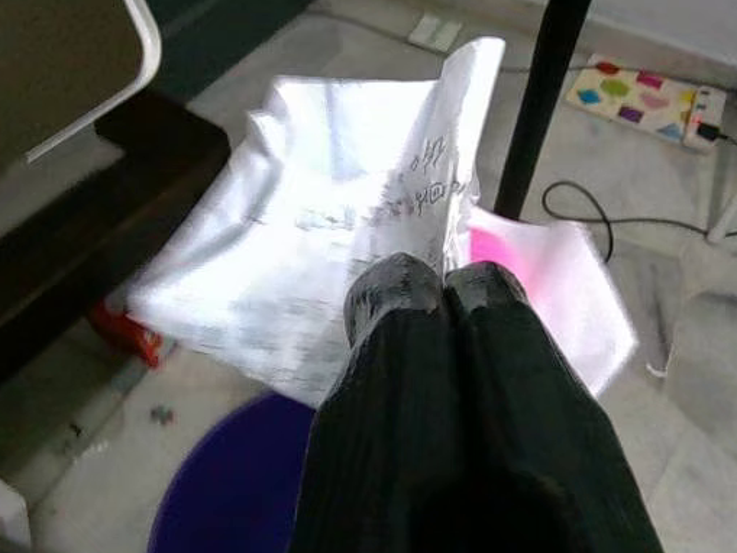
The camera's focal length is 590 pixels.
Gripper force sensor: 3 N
Tell me whether the crumpled white paper at pixel (319,249) is closer to the camera than the spot at pixel (572,19). Yes or no?

yes

For this image, determine the depth of the spot at pixel (718,77). (in cm) Just the number.

112.2

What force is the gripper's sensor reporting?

The gripper force sensor reports 3 N.

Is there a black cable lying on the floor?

Yes, there is

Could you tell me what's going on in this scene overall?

Two dark gripper fingers reach toward a crumpled white sheet with handwriting on it, with a bright pink patch beside it. Below is a round, dark purple-blue object, and around it is a pale tiled floor with a black cable, a colorful patterned power strip and a red scrap. A dark piece of furniture stands on the left, and a slim black leg or pole rises behind the sheet.

Next, the distance between the spot at pixel (572,19) and the crumpled white paper at pixel (319,249). (in cm) Just the number.

48.3

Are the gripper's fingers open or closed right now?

Closed, or nearly so

What's the depth to the spot at pixel (320,243)? (in cm) Just the number.

14.0

